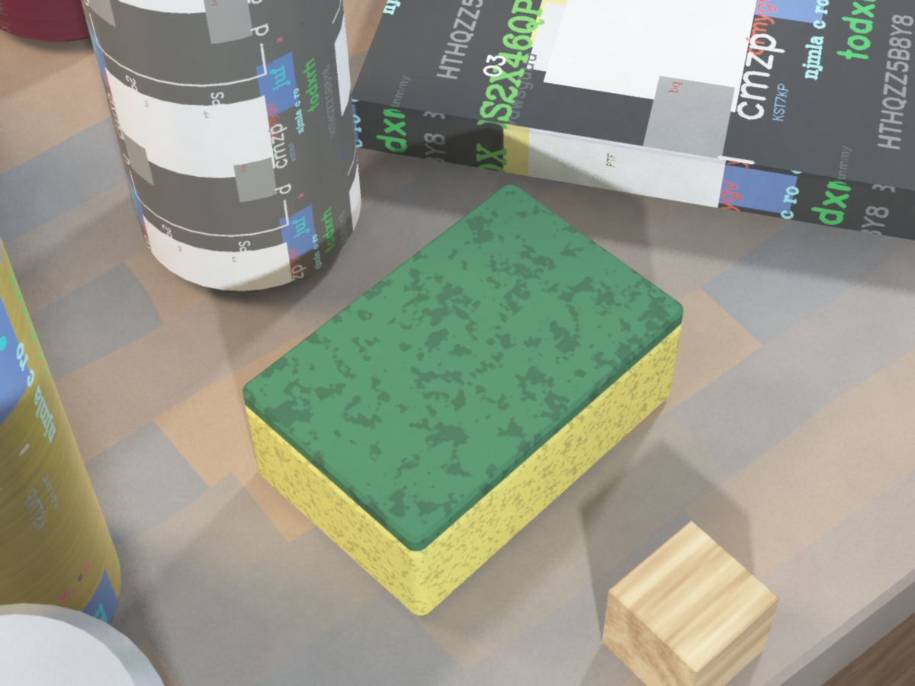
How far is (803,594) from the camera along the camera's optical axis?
40.1 centimetres

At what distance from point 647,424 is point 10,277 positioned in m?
0.187

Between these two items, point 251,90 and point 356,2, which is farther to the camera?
point 356,2

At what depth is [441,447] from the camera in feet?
1.256

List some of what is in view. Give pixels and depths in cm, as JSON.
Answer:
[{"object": "cube", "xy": [688, 614], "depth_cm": 36.8}]

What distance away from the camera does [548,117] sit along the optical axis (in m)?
0.474

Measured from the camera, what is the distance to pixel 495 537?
40.1 cm

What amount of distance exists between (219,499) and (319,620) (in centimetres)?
4.4

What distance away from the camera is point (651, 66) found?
48.6 cm

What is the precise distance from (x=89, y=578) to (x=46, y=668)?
0.429ft

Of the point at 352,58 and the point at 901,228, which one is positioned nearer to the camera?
the point at 901,228

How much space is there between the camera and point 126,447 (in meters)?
0.430

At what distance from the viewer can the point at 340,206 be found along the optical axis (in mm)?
450

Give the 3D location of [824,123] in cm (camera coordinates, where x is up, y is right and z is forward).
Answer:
(6.4, 10.6, 47.1)

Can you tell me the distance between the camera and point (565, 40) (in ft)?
1.617

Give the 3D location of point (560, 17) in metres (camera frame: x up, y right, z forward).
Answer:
(0.100, 0.032, 0.499)

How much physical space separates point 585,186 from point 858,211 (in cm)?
7.9

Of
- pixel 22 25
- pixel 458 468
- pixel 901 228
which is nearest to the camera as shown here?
pixel 458 468
